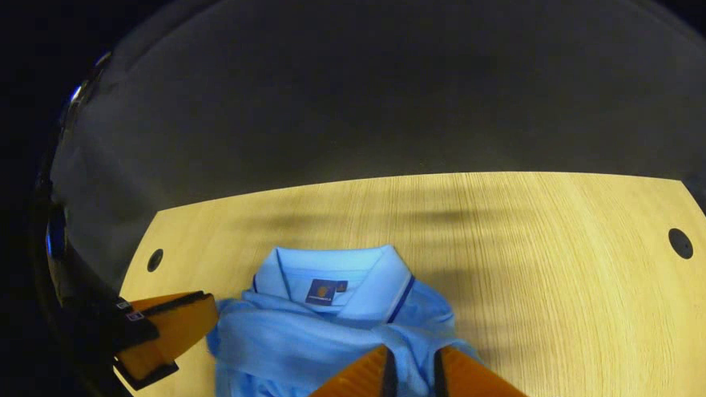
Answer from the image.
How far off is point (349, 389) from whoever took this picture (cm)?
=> 8.3 cm
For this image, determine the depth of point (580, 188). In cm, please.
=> 25.2 cm
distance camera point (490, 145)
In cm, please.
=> 28.4 cm
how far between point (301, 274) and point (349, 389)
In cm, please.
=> 19.6 cm
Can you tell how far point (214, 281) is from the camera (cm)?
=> 30.8 cm
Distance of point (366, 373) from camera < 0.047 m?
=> no
